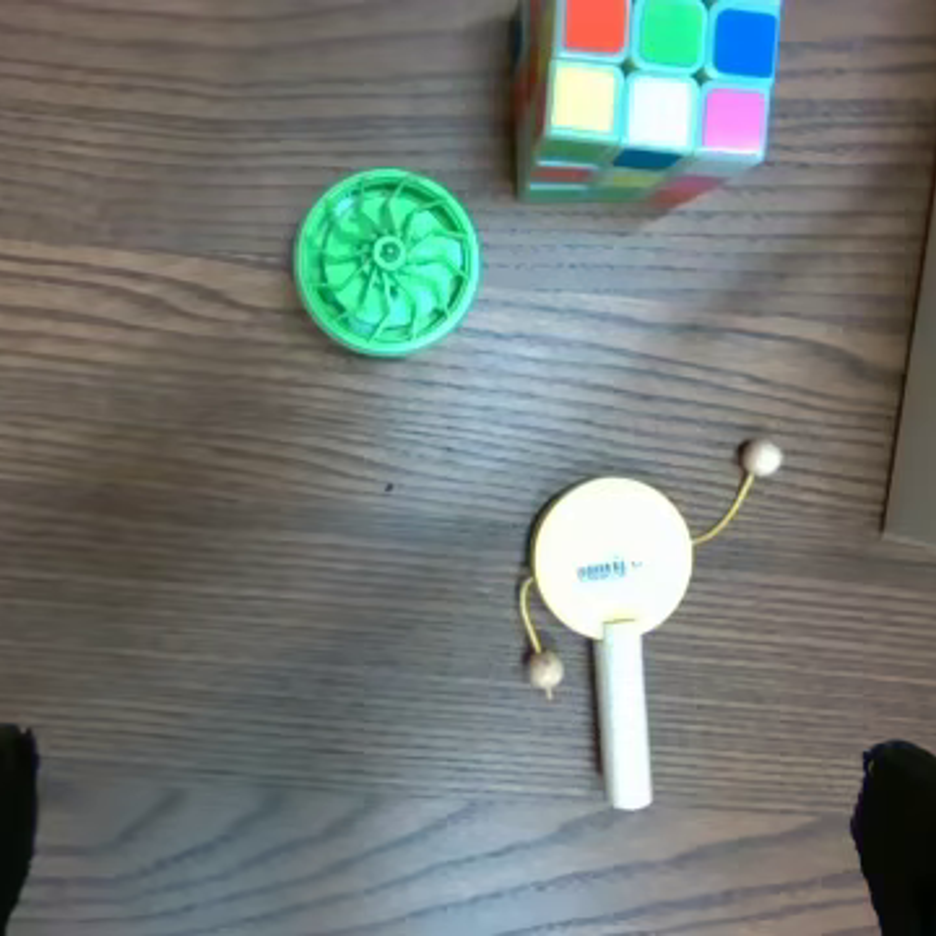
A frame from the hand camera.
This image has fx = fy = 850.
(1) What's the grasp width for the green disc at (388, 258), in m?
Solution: 0.051 m
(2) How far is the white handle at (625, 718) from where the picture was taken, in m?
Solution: 0.261 m
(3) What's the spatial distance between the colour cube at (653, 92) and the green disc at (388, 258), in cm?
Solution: 8.0 cm
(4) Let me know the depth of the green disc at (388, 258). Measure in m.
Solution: 0.233 m
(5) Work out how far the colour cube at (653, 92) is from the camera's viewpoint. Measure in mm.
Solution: 203 mm
